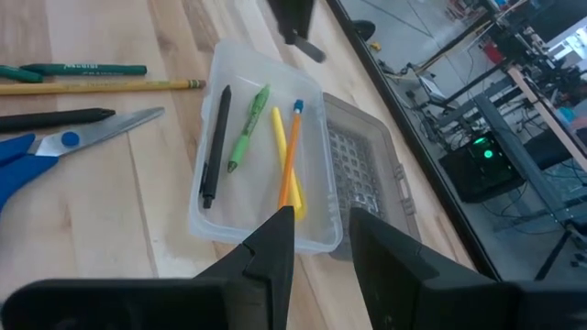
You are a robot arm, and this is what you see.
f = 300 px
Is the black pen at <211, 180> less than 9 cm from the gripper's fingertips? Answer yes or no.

no

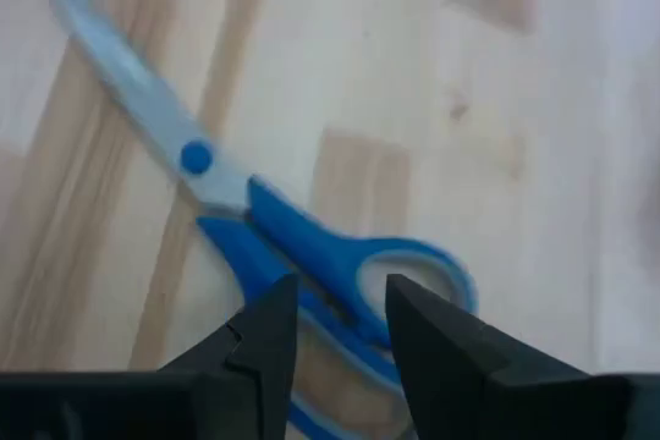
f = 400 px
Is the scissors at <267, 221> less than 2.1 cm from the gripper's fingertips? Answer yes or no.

no

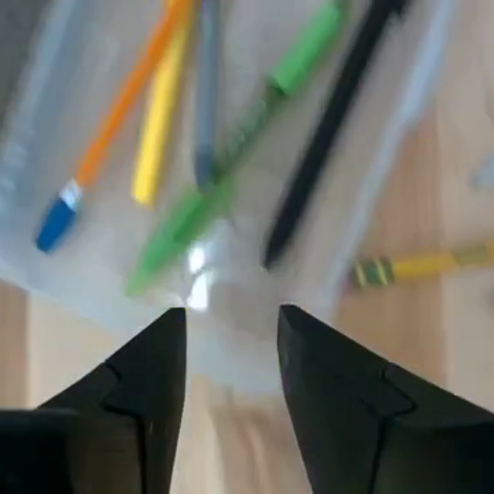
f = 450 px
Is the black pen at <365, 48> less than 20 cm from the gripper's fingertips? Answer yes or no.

yes

